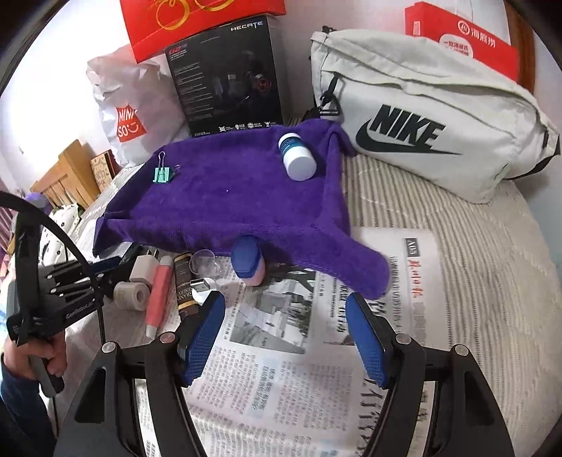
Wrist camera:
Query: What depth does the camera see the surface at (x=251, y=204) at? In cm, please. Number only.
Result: 24.3
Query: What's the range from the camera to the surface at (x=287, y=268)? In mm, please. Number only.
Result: 191
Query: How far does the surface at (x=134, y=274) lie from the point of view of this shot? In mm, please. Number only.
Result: 179
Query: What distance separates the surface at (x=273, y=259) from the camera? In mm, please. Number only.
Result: 192
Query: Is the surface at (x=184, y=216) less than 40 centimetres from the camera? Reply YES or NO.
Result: YES
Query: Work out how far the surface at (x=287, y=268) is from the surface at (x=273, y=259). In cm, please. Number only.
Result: 1.5
